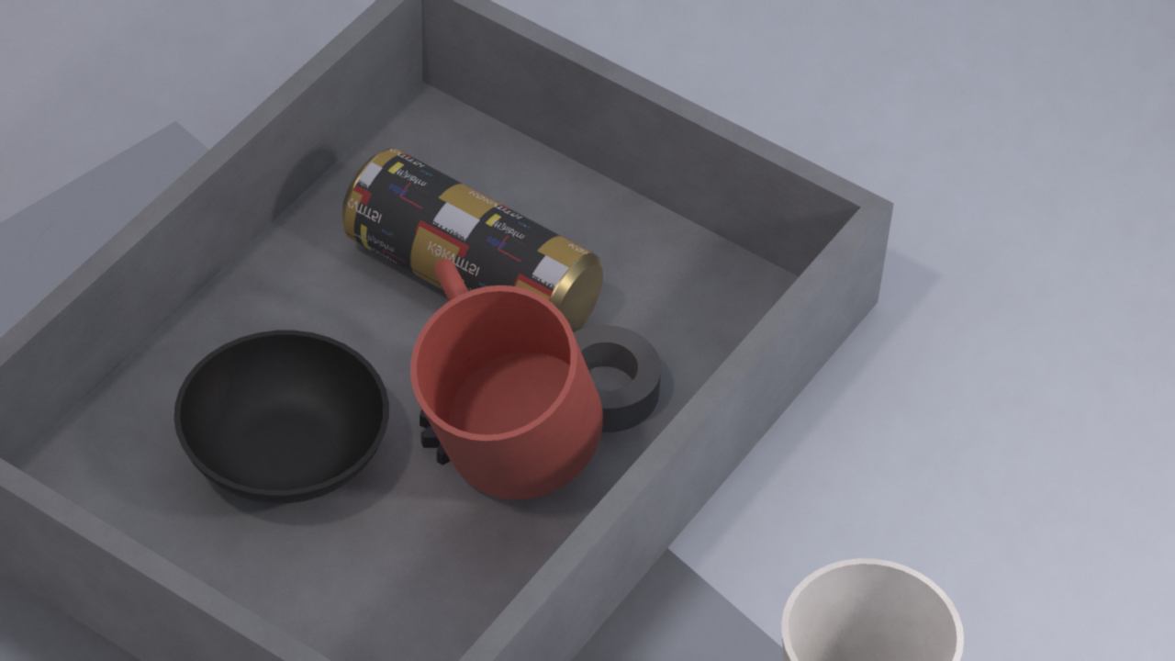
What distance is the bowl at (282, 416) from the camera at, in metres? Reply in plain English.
1.51 m.
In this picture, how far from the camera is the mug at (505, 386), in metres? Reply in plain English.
It's about 1.49 m away.
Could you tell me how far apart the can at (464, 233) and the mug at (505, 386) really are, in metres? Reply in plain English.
Around 0.09 m, point to point.
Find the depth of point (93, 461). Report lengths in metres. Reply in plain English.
About 1.49 m from the camera.
